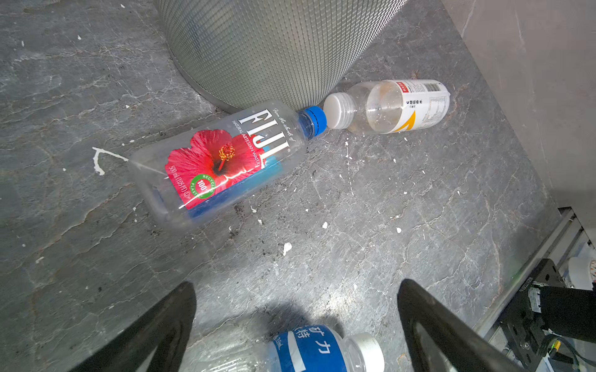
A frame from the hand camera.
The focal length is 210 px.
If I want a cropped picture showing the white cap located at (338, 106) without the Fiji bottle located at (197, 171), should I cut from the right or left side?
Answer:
left
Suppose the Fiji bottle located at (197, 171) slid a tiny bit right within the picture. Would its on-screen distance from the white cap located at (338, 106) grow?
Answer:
no
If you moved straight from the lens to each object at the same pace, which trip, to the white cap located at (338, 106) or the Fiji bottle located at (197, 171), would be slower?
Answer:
the white cap
